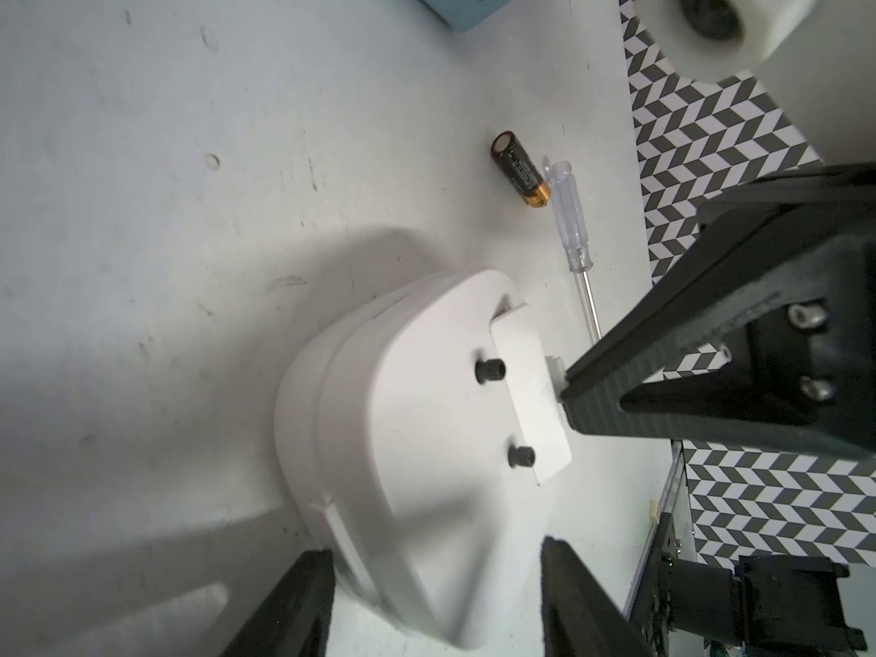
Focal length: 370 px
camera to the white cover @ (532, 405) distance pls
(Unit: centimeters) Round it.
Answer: 13 centimeters
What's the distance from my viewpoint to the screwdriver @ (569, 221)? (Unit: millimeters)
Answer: 273 millimeters
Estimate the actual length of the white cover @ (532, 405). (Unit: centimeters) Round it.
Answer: 6 centimeters
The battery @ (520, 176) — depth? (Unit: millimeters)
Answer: 214 millimeters
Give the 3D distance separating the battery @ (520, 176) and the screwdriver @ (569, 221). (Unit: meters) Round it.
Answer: 0.08 meters
